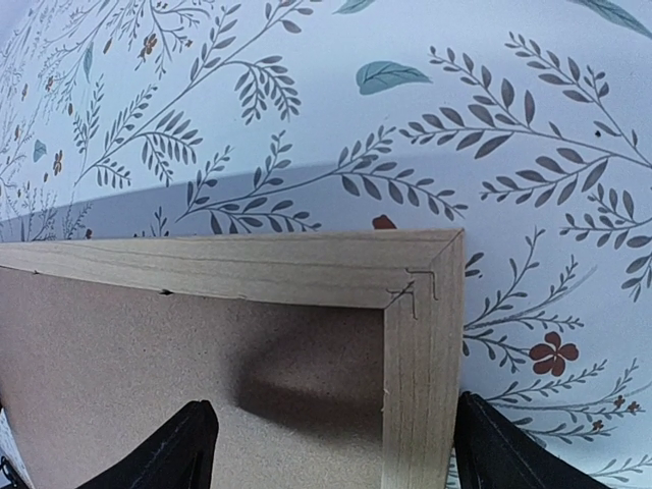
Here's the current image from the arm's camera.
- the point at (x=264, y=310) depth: 4.3 inches
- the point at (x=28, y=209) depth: 8.1 inches
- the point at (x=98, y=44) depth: 6.4 inches
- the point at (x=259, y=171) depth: 4.6 inches
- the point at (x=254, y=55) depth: 4.6 inches
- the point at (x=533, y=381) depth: 3.4 inches
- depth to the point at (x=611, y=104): 2.9 inches
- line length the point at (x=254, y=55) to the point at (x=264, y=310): 3.7 inches
